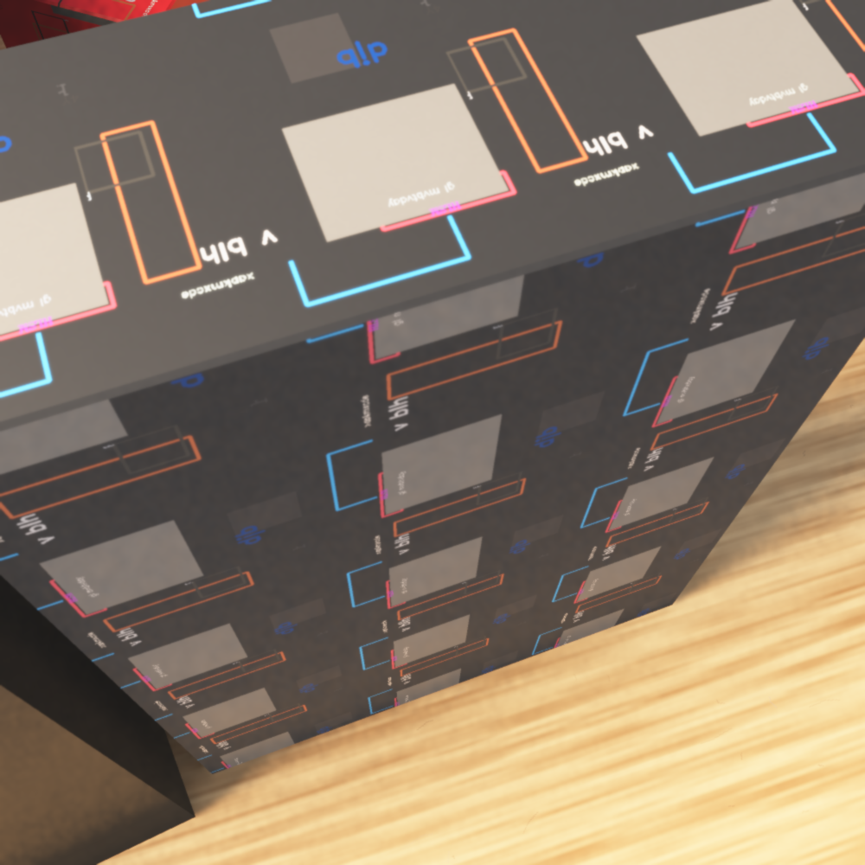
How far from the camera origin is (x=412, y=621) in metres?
0.25

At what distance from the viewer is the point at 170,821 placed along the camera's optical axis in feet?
0.98

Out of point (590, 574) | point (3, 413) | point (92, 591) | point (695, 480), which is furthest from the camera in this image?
point (590, 574)

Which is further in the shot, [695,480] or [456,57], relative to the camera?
[695,480]

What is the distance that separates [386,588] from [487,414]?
69mm

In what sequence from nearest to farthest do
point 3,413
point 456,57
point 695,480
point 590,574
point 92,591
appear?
point 3,413, point 456,57, point 92,591, point 695,480, point 590,574

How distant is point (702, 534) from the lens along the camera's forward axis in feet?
0.90

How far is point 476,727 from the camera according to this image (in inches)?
12.65

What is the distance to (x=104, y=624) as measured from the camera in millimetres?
183

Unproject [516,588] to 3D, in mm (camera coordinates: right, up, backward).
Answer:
(21, -39, -257)

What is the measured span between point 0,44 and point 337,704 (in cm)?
33.1

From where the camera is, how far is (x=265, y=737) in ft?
0.97

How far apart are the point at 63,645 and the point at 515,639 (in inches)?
5.18

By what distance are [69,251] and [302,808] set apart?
0.731 ft

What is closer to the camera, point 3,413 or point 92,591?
point 3,413

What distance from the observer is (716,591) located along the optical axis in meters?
0.34

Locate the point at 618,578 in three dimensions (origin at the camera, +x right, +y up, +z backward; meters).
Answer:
(0.051, -0.040, -0.284)

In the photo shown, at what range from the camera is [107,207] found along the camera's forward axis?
0.14 metres

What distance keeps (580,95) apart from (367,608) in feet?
0.41

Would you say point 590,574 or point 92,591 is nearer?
point 92,591

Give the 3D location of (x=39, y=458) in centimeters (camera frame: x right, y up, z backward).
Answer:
(-4.9, -0.3, -13.0)

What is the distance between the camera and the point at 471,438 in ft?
0.56

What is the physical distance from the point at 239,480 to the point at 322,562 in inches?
1.77
